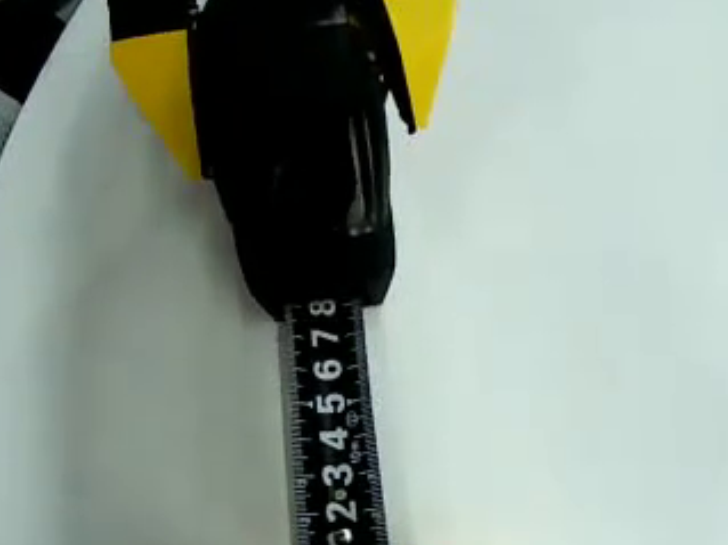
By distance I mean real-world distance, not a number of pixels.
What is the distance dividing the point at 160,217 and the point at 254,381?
79mm

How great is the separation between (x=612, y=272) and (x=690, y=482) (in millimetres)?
76

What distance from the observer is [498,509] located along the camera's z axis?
0.391ft

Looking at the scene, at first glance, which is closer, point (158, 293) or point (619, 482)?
point (619, 482)

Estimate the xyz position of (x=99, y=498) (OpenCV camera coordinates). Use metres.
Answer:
(-0.085, 0.069, 0.125)

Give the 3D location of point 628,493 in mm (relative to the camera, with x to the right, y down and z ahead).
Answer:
(80, 63, 118)

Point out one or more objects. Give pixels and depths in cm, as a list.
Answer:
- blade (329, 434): 12.4 cm
- black tape measure (293, 117): 10.2 cm
- white bench (669, 277): 15.2 cm

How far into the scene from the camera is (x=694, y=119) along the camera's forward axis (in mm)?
194

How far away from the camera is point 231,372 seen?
143 millimetres

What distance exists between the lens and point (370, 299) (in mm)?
145

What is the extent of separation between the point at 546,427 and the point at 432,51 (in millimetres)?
112

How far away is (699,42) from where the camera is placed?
233mm

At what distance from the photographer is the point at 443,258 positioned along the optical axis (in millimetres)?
159

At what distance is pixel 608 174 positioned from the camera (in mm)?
175

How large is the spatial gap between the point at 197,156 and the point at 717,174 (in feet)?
0.703

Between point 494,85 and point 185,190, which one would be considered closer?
point 185,190

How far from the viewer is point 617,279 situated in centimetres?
15.2

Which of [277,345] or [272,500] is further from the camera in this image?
[277,345]
